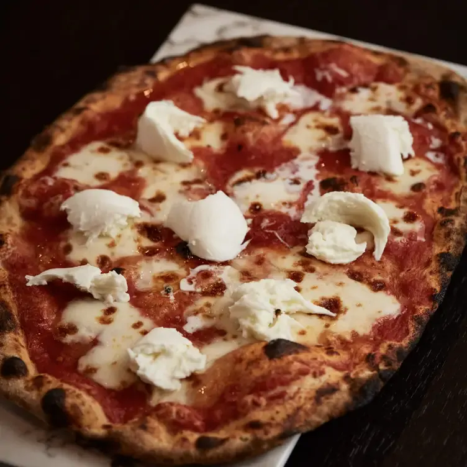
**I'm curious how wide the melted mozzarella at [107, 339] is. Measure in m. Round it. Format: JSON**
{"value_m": 0.05}

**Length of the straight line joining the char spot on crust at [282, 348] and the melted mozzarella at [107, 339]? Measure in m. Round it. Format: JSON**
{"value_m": 0.10}

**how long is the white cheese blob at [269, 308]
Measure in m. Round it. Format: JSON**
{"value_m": 0.06}

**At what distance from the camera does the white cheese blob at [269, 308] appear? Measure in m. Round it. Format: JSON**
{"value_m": 0.63}

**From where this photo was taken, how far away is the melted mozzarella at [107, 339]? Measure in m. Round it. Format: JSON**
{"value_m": 0.64}

